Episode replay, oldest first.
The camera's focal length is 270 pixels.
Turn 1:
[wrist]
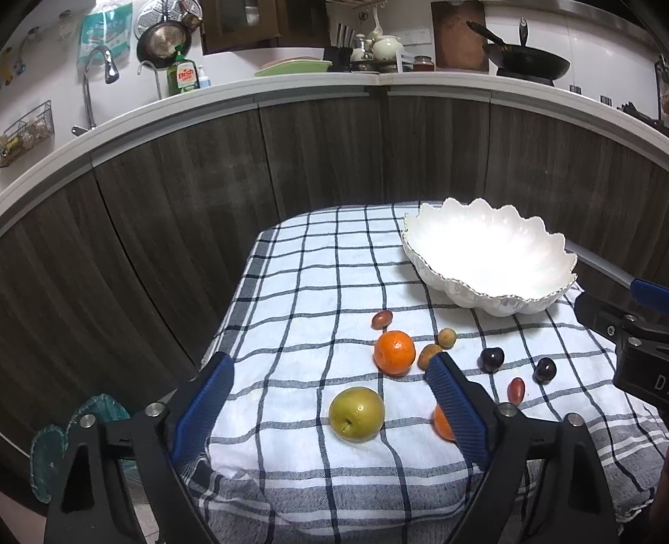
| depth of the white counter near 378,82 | 702 mm |
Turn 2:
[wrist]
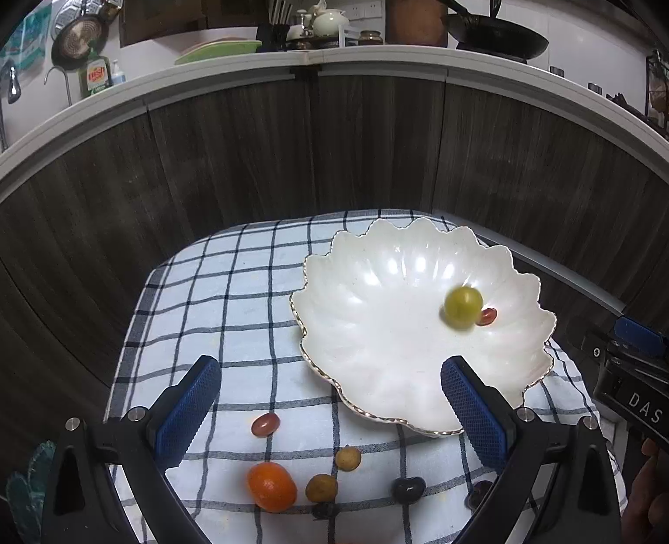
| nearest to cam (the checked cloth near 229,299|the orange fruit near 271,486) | The orange fruit |
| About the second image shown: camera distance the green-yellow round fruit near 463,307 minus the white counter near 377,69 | -208 mm |
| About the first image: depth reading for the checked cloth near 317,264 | 433 mm |
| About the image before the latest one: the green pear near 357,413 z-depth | 191 mm |
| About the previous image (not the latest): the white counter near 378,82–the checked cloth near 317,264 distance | 677 mm |
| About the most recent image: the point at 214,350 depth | 282 mm |
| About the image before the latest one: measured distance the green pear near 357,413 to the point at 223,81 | 1220 mm |
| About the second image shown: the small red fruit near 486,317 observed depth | 281 mm |
